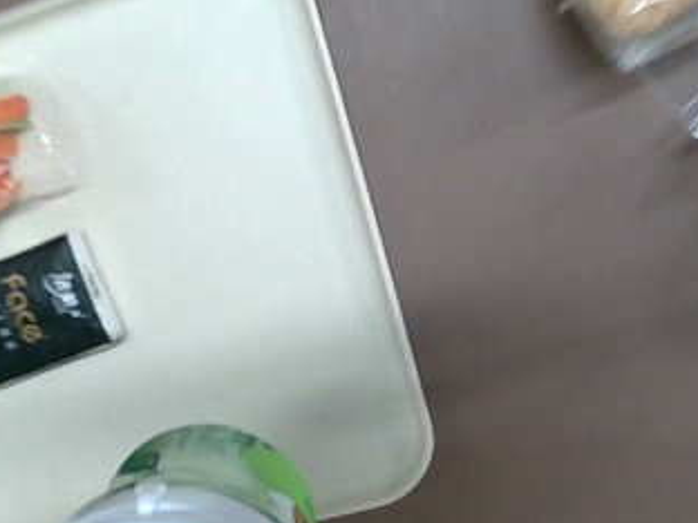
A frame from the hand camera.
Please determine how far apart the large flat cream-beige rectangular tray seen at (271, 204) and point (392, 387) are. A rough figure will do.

10 centimetres

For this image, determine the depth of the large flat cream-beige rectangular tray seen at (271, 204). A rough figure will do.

40 centimetres

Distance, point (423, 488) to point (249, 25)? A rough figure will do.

23 centimetres

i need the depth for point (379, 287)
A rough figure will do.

40 centimetres

